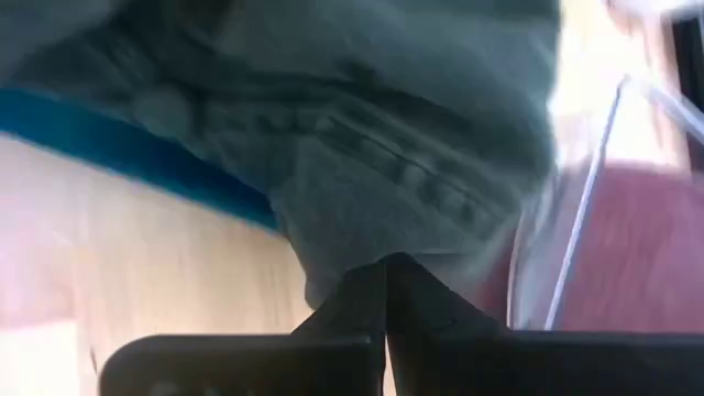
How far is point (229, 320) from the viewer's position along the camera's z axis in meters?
0.172

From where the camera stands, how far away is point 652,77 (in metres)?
0.321

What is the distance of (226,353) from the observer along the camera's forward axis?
3.4 centimetres

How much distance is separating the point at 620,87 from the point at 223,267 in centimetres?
34.7

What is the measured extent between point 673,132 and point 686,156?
28 mm

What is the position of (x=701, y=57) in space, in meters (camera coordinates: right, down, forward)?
(0.321, -0.130, 0.324)

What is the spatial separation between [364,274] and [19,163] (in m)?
0.157

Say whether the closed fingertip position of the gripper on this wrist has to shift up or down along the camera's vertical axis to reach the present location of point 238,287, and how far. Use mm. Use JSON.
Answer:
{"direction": "down", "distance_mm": 25}

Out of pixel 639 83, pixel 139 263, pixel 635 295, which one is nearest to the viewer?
pixel 635 295

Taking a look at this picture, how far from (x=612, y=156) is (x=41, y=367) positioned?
0.388 m

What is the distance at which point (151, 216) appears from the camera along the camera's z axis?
163 mm

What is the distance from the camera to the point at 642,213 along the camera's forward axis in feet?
0.491

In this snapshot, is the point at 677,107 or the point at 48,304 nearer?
the point at 48,304

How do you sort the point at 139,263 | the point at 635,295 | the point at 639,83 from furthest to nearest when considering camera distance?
the point at 639,83
the point at 139,263
the point at 635,295

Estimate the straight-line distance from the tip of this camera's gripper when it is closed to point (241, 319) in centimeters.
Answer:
9.9

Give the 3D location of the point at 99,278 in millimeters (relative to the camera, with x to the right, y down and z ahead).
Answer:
(-108, 34, 153)

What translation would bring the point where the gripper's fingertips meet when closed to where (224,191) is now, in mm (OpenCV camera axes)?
(-71, -22, 64)

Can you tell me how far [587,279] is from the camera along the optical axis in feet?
0.459

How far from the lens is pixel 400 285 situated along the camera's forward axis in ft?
0.261

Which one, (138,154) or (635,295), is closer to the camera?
(635,295)

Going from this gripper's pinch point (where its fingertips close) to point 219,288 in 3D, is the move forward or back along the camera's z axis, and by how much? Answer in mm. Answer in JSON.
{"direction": "forward", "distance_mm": 62}

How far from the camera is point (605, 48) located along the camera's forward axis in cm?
29.9

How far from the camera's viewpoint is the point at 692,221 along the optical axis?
0.149 meters

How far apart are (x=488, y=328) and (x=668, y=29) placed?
43.1cm

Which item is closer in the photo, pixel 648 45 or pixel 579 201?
pixel 579 201

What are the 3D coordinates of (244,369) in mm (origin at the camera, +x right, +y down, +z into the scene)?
(-10, 17, 35)
